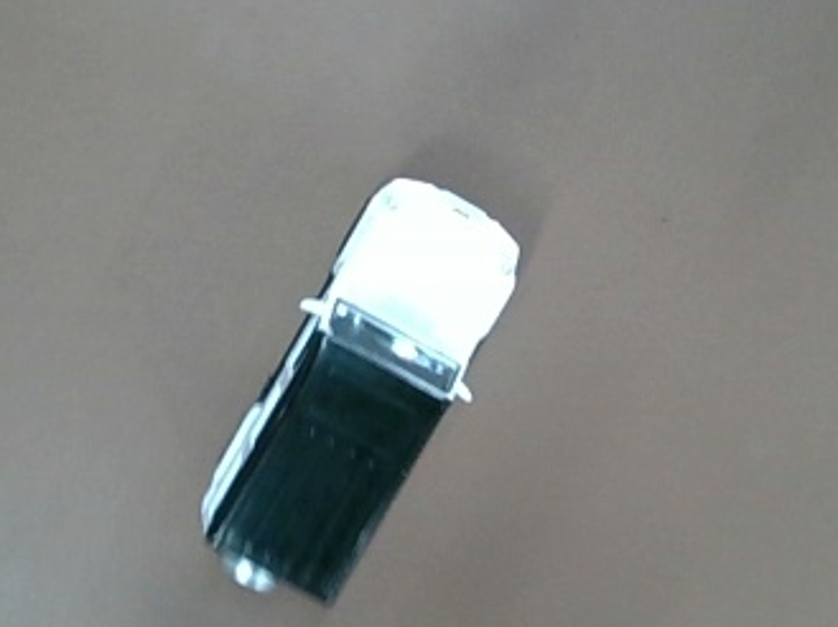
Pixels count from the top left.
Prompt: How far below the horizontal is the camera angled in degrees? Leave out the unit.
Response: 81

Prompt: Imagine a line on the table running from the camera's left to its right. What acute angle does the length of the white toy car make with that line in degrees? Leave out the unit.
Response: 56

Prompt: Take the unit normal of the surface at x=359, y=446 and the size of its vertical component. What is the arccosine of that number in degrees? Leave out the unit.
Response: 1

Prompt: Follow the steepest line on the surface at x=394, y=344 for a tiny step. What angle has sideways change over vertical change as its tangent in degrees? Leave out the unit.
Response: 54

